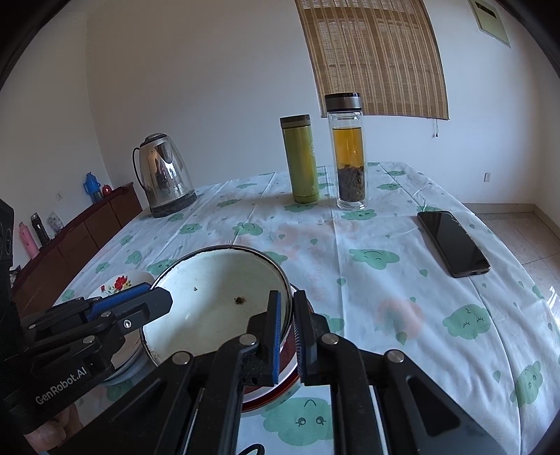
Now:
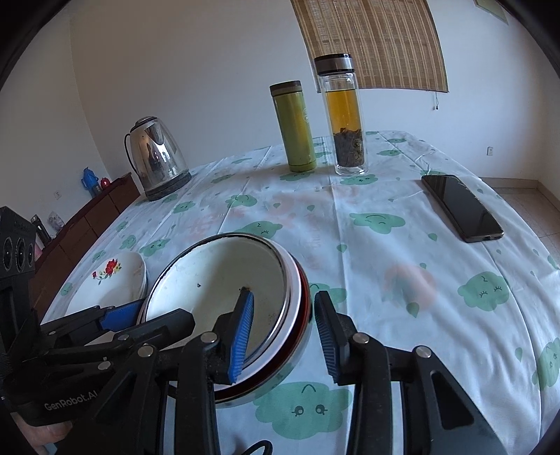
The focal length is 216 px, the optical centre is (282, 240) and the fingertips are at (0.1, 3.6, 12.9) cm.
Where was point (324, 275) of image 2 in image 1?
[325, 306]
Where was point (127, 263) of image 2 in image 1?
[138, 281]
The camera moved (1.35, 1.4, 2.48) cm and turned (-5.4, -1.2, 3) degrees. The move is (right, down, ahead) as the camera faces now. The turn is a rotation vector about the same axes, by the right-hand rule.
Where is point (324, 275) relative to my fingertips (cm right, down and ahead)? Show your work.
In image 1: (325, 306)
Lens distortion: small
Without the rotation = (325, 306) rotated by (5.4, 1.2, -3) degrees = (331, 282)
Disparity in x = 331 - 324 = 7 px, too small to triangulate
Estimated depth ≈ 19.8 cm
Right of the camera ≈ 4.0 cm
Down from the camera ≈ 3.3 cm
Offset = (right, down, depth) - fingertips = (4.0, 3.3, 19.8) - (0.1, 3.6, 12.9) = (3.9, -0.3, 6.9) cm
Between the fingers? no
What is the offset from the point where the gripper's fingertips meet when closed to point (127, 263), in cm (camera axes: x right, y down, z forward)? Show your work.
In image 1: (138, 281)
Lens distortion: too large to triangulate
Estimated depth ≈ 23.4 cm
Right of the camera ≈ -20.8 cm
Down from the camera ≈ 3.0 cm
Offset = (right, down, depth) - fingertips = (-20.8, 3.0, 23.4) - (0.1, 3.6, 12.9) = (-20.9, -0.6, 10.5) cm
Between the fingers? no
